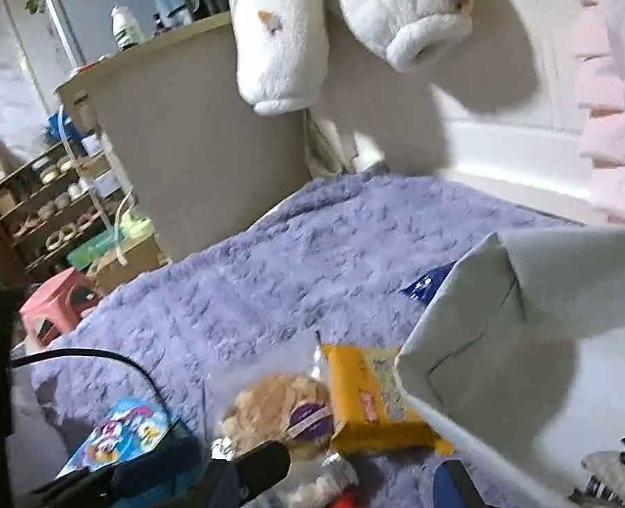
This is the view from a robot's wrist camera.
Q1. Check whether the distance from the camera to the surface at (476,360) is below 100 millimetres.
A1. no

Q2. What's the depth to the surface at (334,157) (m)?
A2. 0.735 metres

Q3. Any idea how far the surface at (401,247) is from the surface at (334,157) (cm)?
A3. 33.8 centimetres

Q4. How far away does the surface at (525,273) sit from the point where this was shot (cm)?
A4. 22.5 centimetres

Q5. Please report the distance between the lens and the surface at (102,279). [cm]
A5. 124.8 centimetres

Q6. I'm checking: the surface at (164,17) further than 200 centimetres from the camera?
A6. no

